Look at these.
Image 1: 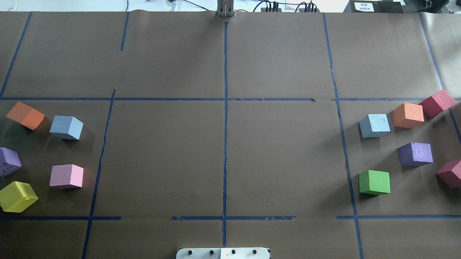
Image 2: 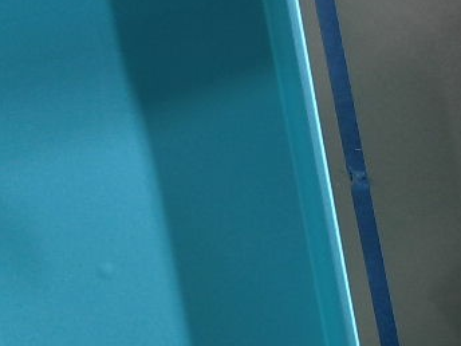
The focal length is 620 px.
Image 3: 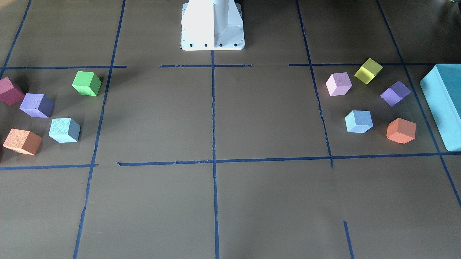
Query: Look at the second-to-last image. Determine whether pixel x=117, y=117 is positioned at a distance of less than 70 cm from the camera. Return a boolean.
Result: true
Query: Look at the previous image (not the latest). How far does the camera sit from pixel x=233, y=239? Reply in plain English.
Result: The camera is 33.4 cm from pixel x=233, y=239.
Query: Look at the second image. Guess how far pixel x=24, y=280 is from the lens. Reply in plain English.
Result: Estimated at 34.5 cm.
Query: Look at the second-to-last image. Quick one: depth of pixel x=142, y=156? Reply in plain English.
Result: It's roughly 33.7 cm from the lens.
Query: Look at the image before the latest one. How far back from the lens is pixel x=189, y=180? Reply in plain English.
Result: 33.6 cm or so.
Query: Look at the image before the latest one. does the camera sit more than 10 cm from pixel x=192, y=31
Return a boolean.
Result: true
